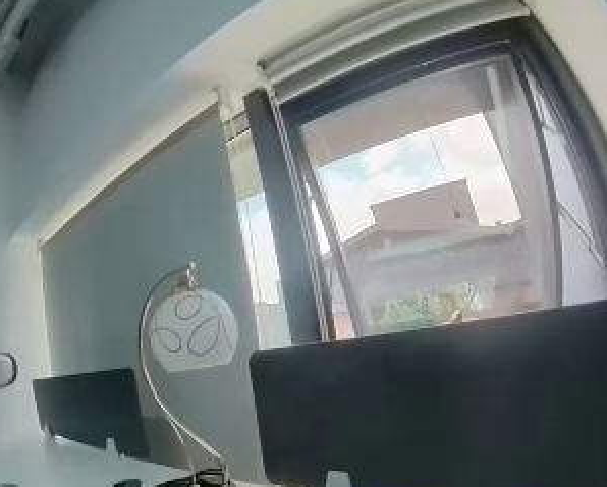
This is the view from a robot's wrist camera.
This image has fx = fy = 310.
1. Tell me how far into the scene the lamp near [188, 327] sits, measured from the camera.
0.366 m
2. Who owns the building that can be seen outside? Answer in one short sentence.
The photo doesn't show who owns that building, so I can't tell.
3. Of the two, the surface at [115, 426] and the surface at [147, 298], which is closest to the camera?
The surface at [115, 426]
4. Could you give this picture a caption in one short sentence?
A tilted view of a desk area with dark divider panels beside a window.
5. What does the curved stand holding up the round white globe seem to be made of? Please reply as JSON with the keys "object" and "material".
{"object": "curved stand", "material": "shiny metal"}
